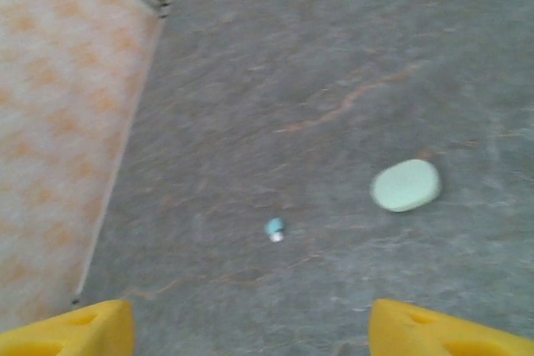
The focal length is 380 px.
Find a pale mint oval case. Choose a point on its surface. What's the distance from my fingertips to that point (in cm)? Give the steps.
Where the fingertips would meet: at (251, 317), depth: about 9.3 cm
Pale mint oval case: at (406, 185), depth: about 34.8 cm
Forward = object depth - fingertip depth = 34.8 - 9.3 = 25.5 cm
Right of the fingertips: about 14.5 cm
Down from the fingertips: about -2.6 cm
Total distance = sqrt(forward^2 + right^2 + down^2) = sqrt(25.5^2 + 14.5^2 + (-2.6)^2) = 29.4 cm
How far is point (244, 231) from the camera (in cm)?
48.5
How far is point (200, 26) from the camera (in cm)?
68.0
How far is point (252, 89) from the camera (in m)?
0.55
